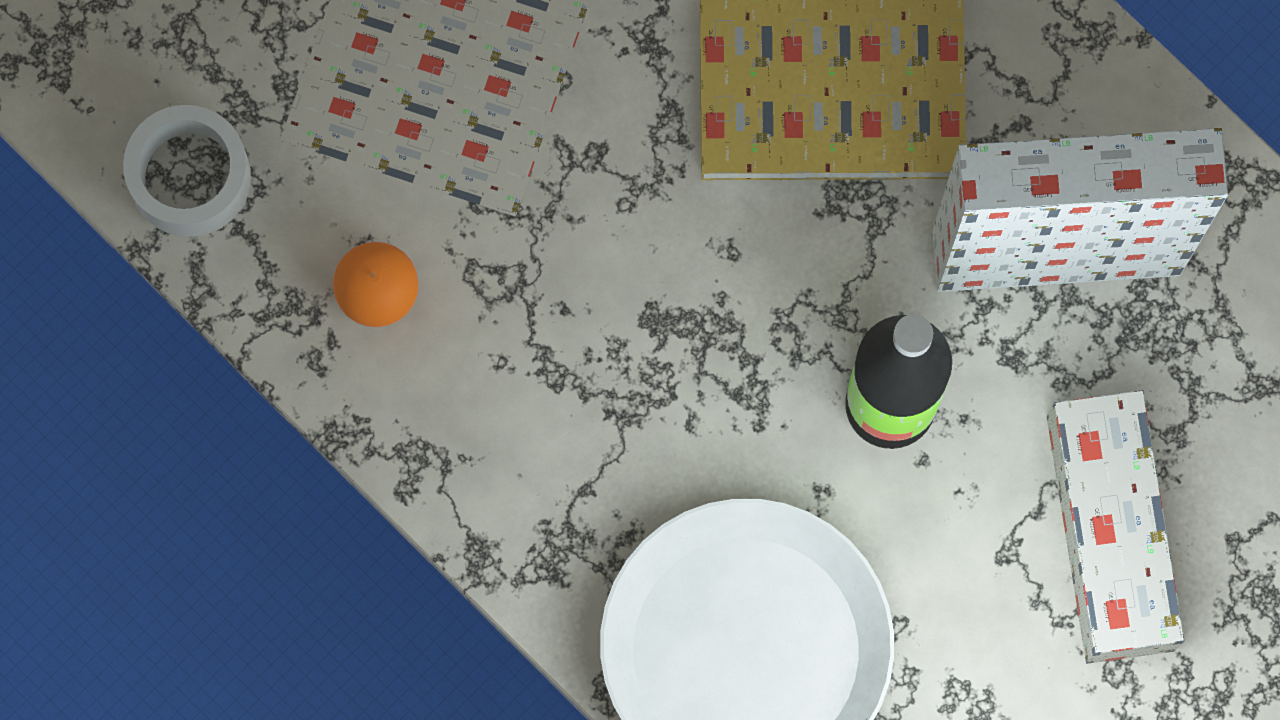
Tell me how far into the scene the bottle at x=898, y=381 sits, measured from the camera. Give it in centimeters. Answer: It's roughly 341 cm from the lens.
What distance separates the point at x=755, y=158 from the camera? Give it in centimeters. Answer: The camera is 364 cm from the point at x=755, y=158.
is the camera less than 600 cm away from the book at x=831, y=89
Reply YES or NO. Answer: YES
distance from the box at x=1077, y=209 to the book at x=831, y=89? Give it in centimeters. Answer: It comes to 35 cm.
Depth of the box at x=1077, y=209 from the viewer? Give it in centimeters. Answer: Its depth is about 337 cm.
